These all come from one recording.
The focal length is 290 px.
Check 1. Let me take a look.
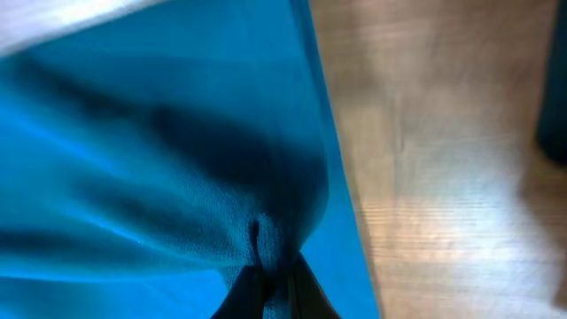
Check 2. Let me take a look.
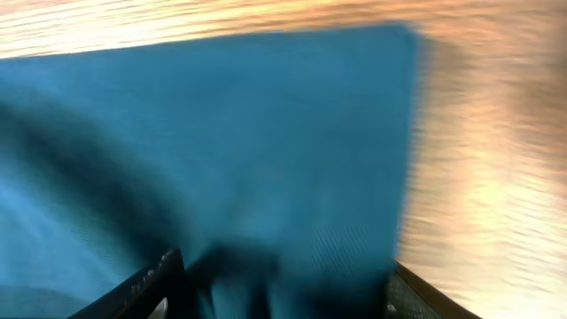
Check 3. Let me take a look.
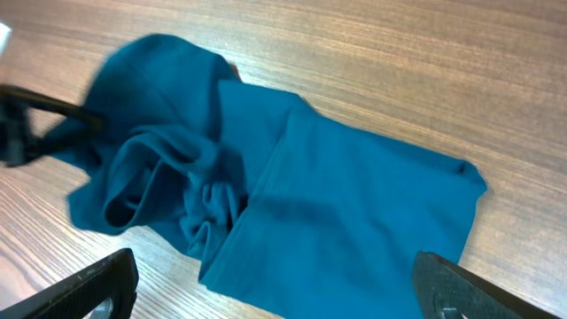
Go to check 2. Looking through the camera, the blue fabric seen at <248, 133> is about 11 cm away.
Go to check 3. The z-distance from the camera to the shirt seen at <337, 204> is 28 cm.
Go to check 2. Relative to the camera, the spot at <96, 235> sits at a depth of 12 cm.
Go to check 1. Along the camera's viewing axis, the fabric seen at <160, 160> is 17 cm out.
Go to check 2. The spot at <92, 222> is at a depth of 12 cm.
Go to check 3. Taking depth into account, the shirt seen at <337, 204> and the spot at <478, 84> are 18 cm apart.
